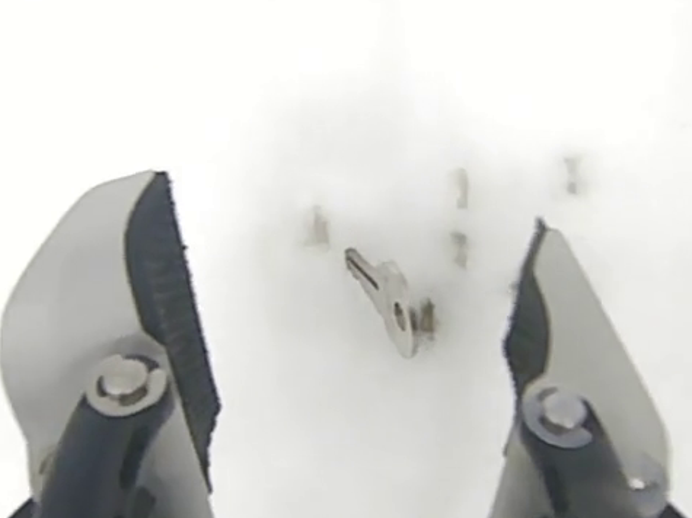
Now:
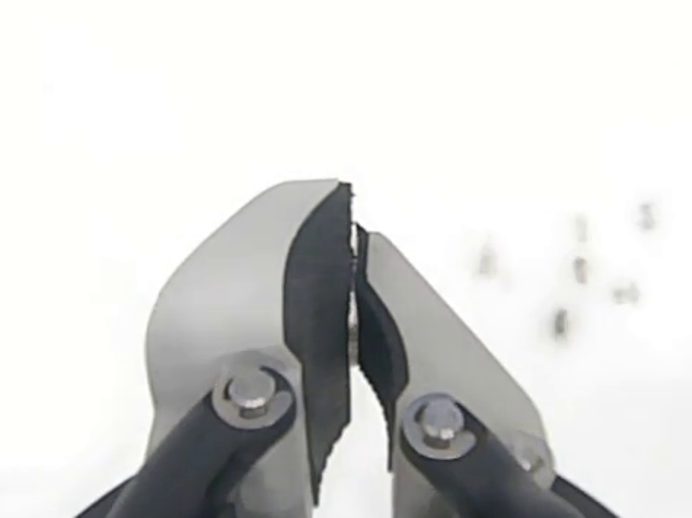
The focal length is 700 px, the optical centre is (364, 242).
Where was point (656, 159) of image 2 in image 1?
out of view
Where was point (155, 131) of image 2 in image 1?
out of view
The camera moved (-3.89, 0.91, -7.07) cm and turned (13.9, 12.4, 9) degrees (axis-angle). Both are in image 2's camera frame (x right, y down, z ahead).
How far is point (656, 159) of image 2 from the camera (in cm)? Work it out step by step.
In image 1: out of view, so can't triangulate
Depth ≈ 22.9 cm
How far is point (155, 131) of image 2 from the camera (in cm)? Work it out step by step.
In image 1: out of view, so can't triangulate
Depth ≈ 21.0 cm
